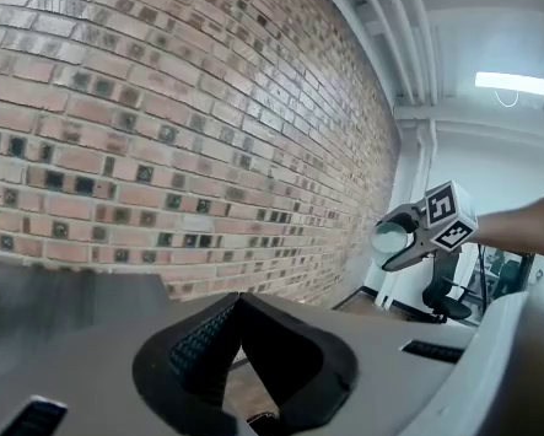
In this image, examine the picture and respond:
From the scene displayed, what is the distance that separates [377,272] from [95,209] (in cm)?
319.3

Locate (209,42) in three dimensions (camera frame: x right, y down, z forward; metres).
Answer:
(-0.169, -0.519, 0.386)

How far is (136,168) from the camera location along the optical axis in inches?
15.04

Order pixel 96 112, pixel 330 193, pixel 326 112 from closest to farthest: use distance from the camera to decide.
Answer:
pixel 96 112 < pixel 326 112 < pixel 330 193

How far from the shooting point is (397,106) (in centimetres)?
182.6

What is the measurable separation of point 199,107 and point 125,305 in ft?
1.810

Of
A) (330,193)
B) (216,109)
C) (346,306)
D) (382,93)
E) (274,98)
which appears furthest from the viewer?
(346,306)

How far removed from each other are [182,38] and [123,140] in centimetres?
33.3

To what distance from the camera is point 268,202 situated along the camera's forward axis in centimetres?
75.4

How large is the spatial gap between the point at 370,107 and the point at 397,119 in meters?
0.975

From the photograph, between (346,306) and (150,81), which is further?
(346,306)

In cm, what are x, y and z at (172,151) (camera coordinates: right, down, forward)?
(-26.7, -17.8, 43.4)

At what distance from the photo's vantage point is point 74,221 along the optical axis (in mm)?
303

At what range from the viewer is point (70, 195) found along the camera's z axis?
28.2cm

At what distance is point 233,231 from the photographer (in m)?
0.673

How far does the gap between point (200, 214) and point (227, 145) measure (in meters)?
0.238

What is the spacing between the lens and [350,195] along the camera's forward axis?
1.370 metres

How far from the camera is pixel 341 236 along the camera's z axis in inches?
57.58

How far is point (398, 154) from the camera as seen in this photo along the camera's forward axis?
2423 mm

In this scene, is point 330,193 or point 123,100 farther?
point 330,193

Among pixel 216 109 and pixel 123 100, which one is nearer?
pixel 123 100

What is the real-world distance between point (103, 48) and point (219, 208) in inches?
22.22

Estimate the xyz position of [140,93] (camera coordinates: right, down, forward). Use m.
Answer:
(-0.317, -0.303, 0.324)
